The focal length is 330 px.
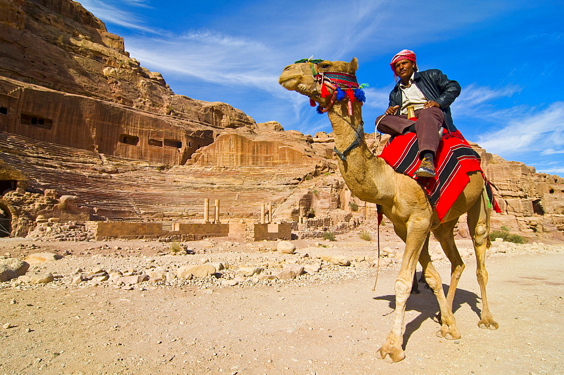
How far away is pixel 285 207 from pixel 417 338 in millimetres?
26309

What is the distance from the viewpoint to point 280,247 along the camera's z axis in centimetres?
1411

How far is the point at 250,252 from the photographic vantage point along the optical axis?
1409cm

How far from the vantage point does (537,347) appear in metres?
3.55

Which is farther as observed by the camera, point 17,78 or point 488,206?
point 17,78

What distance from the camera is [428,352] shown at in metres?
3.44

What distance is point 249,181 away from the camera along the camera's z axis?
3847cm

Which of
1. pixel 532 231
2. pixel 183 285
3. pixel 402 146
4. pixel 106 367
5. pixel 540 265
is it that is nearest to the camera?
pixel 106 367

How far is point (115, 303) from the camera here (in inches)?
196

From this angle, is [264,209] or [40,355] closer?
[40,355]

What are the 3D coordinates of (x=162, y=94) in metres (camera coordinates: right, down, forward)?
(-19.55, -15.25, 54.09)

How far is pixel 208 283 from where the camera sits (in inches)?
265

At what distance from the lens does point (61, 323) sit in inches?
156

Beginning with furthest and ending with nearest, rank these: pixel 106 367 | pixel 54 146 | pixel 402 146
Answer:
pixel 54 146, pixel 402 146, pixel 106 367

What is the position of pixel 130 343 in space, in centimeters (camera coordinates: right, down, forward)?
(-158, 162, 344)

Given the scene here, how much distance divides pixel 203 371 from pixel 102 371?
84 cm

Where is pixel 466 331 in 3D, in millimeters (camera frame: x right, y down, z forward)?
(2334, 1817, 4172)

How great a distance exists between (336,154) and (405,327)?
2471mm

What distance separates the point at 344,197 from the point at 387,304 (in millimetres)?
28526

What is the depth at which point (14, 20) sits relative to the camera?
126 feet

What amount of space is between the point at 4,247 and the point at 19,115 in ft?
90.2

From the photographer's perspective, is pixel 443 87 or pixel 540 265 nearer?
pixel 443 87

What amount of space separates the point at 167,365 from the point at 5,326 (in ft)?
7.45
